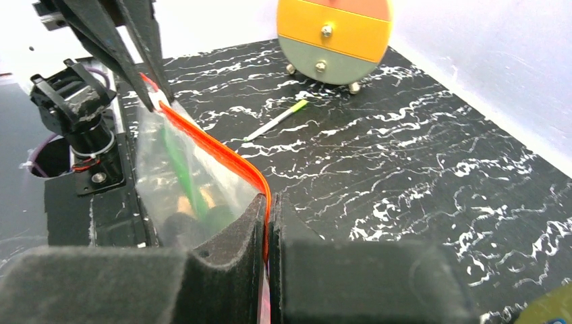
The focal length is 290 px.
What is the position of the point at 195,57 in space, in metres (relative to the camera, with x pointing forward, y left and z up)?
(0.713, 0.221, 0.263)

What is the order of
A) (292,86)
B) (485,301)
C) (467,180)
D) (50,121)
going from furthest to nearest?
1. (292,86)
2. (467,180)
3. (50,121)
4. (485,301)

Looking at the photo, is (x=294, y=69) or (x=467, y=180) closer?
(x=467, y=180)

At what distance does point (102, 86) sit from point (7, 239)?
24.1cm

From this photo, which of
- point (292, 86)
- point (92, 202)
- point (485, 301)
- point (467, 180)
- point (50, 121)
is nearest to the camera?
point (485, 301)

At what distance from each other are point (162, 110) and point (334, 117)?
0.441 meters

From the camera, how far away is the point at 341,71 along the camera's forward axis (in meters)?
0.607

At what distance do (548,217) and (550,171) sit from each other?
12.2 cm

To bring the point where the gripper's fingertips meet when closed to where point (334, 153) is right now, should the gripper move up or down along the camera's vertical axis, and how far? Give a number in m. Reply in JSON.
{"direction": "up", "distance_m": 0.038}

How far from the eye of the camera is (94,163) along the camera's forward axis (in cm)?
47.0

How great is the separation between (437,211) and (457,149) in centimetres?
17.0

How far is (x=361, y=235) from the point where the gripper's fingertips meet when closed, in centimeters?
31.5

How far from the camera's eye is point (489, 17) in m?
0.604

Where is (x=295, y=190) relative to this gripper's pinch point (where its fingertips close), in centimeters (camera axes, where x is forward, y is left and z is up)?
(32.4, -2.2, -2.4)

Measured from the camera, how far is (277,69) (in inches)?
27.61

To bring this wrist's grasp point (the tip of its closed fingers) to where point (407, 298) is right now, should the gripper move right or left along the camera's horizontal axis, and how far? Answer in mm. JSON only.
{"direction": "right", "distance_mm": 21}

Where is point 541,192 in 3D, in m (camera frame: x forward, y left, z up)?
(0.506, -0.446, -0.047)

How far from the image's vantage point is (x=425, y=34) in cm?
74.6

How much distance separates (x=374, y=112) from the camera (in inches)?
24.44

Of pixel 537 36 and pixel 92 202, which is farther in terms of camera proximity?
pixel 537 36

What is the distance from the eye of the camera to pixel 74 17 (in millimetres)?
187

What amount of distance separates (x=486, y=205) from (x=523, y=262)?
97 millimetres

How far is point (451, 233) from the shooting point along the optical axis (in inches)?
17.34

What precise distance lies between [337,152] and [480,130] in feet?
1.063

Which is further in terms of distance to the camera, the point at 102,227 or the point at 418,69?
the point at 418,69

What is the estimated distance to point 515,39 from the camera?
0.575m

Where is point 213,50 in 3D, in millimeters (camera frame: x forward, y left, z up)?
(737, 184, 288)
